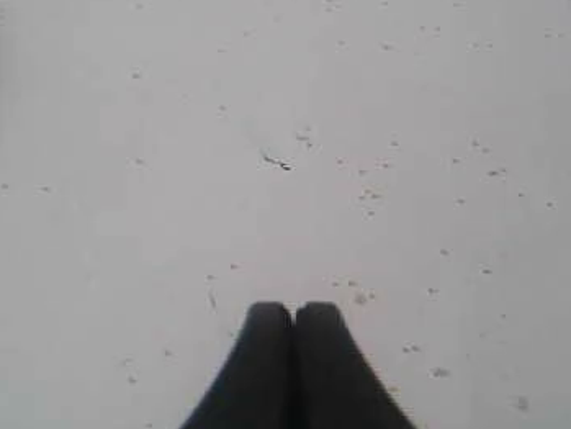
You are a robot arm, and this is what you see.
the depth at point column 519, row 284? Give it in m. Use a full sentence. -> The distance from the camera to point column 519, row 284 is 0.274 metres.
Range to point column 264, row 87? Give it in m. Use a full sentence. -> Point column 264, row 87 lies at roughly 0.352 metres from the camera.
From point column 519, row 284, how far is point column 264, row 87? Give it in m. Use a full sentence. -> The distance separating point column 519, row 284 and point column 264, row 87 is roughly 0.142 metres.
